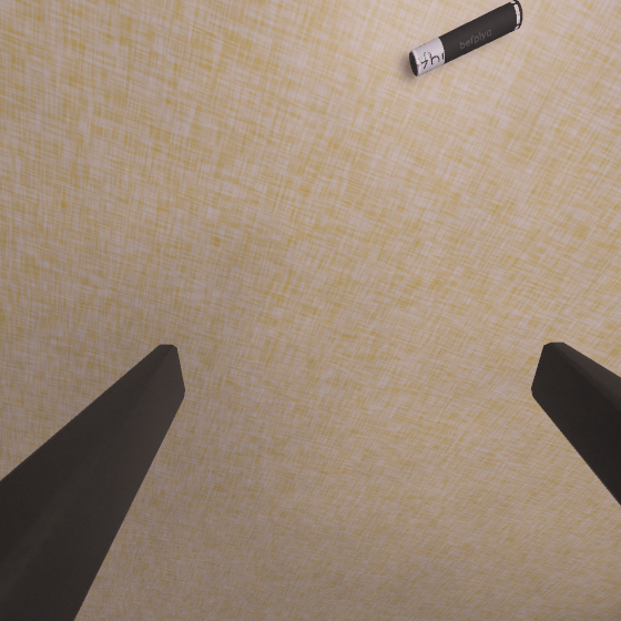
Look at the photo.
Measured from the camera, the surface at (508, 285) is 21.6 cm away.
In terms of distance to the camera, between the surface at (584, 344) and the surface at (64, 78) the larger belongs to the surface at (584, 344).
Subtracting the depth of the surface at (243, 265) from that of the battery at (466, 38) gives -5.7 cm.
